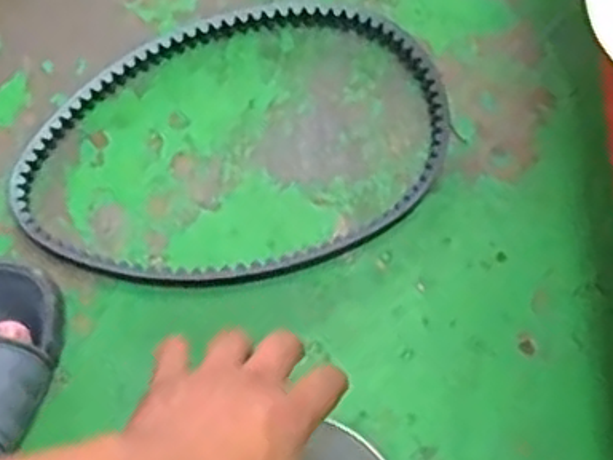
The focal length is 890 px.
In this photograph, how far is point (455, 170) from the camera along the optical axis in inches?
27.39

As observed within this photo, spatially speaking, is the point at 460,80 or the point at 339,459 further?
the point at 460,80

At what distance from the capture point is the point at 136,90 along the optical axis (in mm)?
703

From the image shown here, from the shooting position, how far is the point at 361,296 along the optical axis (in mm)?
666

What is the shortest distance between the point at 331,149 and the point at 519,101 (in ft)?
0.508

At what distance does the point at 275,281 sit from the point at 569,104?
272 mm

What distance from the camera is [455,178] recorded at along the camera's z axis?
69.5cm

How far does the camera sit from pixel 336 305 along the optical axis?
0.663 m

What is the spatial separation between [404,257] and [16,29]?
0.356m

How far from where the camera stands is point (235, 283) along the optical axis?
25.64 inches

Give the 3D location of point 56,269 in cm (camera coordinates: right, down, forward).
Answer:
(-18.7, 2.9, 65.9)

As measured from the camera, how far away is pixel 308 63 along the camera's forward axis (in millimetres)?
720

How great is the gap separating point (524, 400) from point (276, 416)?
0.840ft

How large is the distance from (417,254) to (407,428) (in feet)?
0.428

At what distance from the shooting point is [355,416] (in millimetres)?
638

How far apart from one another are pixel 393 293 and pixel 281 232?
9.5 cm

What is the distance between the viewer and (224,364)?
0.477 m

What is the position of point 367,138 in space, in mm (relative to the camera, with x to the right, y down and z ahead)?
(47, -71, 702)

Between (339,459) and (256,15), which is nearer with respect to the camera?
(339,459)

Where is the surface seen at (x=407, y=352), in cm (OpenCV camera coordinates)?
(7.3, 8.9, 65.3)

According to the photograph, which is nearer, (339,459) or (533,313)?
(339,459)
